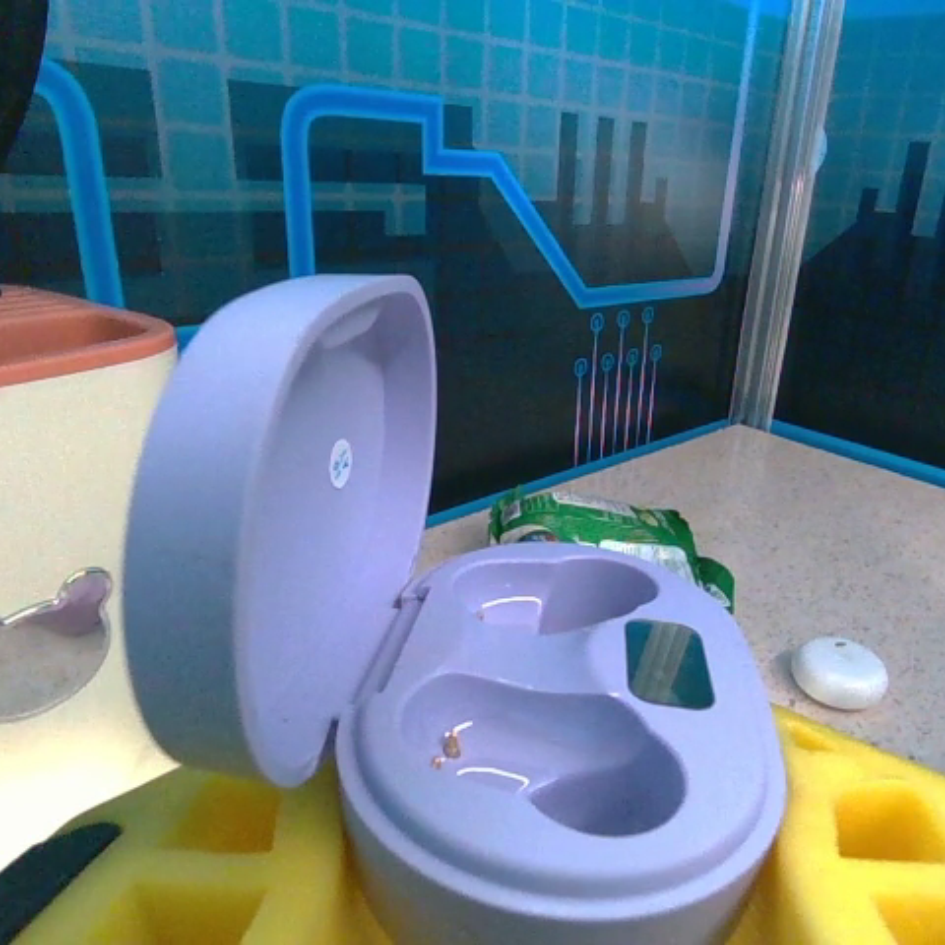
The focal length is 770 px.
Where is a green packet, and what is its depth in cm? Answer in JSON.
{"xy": [548, 516], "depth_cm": 48.8}
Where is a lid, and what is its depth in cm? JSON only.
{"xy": [229, 512], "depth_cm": 4.6}
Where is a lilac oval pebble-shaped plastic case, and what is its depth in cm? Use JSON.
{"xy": [544, 719], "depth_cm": 7.2}
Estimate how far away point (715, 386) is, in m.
0.87
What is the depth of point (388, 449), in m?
0.10
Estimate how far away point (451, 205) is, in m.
0.55
